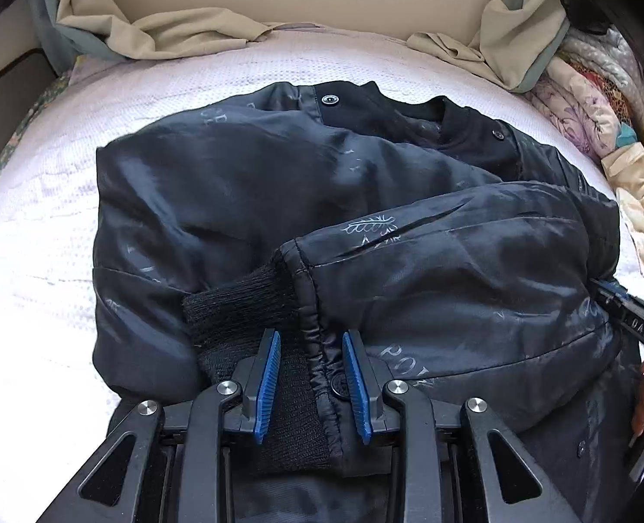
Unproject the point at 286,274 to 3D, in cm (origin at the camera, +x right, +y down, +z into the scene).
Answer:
(-1.5, 0.6, 10.9)

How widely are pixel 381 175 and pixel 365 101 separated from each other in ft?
0.37

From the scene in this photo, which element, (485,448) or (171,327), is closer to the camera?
(485,448)

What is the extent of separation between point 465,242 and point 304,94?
18.1cm

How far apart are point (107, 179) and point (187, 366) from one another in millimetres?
124

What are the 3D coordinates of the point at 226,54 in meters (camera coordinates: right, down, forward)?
(-0.163, -0.374, 0.347)

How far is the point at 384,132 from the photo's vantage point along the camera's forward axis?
0.19m

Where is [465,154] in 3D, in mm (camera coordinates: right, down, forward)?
(138, -103, 213)

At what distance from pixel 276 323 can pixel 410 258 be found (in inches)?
2.53

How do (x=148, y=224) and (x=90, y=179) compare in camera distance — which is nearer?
(x=148, y=224)

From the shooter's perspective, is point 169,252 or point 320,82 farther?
point 320,82

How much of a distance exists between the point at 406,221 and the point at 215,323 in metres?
0.10

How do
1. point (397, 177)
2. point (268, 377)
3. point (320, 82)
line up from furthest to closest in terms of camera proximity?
point (320, 82), point (397, 177), point (268, 377)

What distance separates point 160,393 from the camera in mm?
93

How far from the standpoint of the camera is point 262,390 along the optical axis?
0.242 feet

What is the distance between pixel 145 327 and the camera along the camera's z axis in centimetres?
10.5

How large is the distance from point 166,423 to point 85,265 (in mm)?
176

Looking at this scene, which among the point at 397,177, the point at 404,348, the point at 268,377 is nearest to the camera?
the point at 268,377

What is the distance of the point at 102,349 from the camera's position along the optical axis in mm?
96

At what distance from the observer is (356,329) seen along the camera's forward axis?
0.359ft

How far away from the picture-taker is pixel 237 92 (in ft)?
0.89

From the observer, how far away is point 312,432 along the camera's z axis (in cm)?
9.1

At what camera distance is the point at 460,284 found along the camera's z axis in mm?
112
